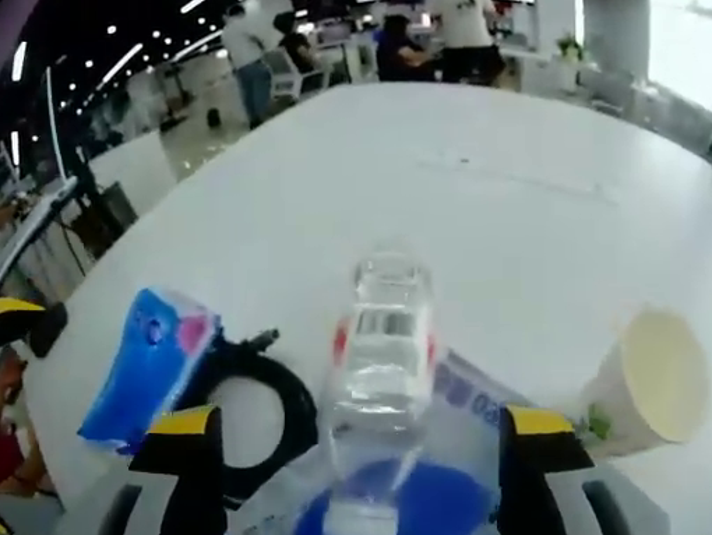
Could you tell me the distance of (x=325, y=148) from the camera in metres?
0.46

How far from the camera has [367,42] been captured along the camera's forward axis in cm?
288.1

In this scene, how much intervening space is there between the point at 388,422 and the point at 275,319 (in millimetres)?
139

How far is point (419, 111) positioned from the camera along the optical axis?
556mm

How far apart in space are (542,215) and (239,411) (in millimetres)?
327

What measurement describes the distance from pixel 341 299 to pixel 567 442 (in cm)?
18.6

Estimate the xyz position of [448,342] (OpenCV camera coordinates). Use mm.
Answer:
(62, 50, 187)

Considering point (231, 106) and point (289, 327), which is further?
point (231, 106)

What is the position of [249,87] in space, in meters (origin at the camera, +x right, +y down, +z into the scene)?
(-1.180, -2.019, 2.706)

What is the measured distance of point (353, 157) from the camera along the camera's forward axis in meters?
0.42

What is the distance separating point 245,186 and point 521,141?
44.5 centimetres

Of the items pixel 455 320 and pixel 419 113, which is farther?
pixel 419 113

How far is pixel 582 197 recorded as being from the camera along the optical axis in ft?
0.92

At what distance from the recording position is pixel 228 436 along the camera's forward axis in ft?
0.52

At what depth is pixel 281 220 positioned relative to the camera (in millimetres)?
326

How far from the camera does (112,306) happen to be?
10.94 inches

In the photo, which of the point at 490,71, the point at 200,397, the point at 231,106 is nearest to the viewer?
the point at 200,397

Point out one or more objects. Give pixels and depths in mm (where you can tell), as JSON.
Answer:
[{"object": "tissue pack", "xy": [143, 365], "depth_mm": 166}, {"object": "black cable coil", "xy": [247, 421]}, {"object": "clear plastic bottle", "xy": [377, 351]}, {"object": "paper cup", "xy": [645, 379]}, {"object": "white table", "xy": [520, 190], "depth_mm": 301}]
